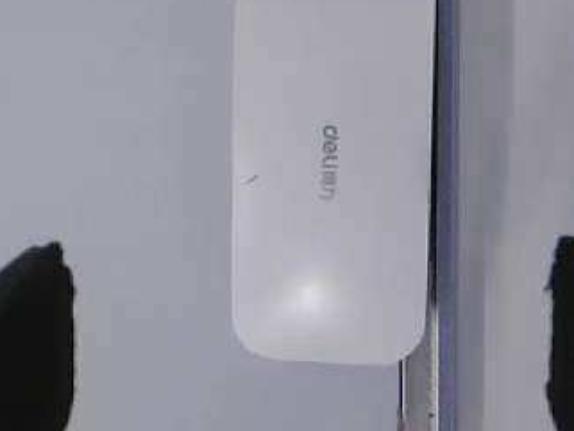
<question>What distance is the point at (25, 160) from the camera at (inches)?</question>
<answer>around 12in</answer>
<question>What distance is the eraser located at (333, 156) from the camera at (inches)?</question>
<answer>around 10in</answer>
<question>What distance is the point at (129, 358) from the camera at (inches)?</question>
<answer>around 13in</answer>
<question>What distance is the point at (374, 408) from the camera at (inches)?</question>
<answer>around 12in</answer>
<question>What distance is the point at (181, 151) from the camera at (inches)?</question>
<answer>around 12in</answer>
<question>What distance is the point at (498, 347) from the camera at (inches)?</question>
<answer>around 12in</answer>
